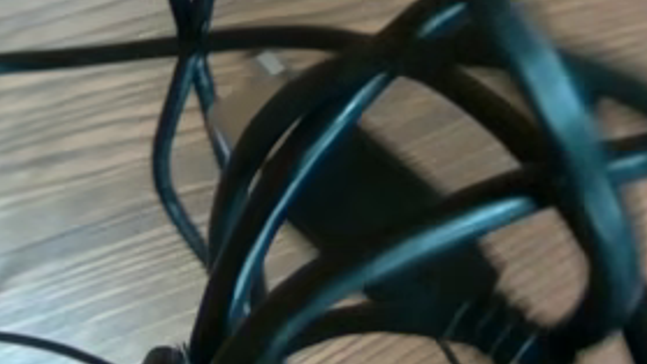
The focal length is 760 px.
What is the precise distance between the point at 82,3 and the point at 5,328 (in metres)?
0.139

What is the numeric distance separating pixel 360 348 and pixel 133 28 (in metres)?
0.221

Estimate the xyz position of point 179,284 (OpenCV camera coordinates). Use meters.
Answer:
(-0.067, 0.047, 0.350)

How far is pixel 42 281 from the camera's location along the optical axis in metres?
0.309

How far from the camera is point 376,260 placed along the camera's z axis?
79 millimetres

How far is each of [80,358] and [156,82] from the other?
12.7cm

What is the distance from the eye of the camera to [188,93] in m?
0.329

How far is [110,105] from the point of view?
0.308m

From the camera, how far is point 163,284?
0.344 metres

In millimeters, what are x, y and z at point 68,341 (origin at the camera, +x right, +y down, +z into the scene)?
(-112, 70, 323)

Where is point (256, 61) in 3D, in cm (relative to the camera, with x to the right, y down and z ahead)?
(-3.2, -5.6, 34.5)

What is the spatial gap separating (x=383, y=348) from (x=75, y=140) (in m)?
0.221

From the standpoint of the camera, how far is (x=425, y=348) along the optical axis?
459mm

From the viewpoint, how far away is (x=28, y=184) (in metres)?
0.296

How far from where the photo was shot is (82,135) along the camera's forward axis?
11.99 inches

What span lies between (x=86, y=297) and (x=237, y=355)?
0.260m

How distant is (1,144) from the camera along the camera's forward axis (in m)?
0.285

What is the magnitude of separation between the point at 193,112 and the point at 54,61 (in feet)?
0.223
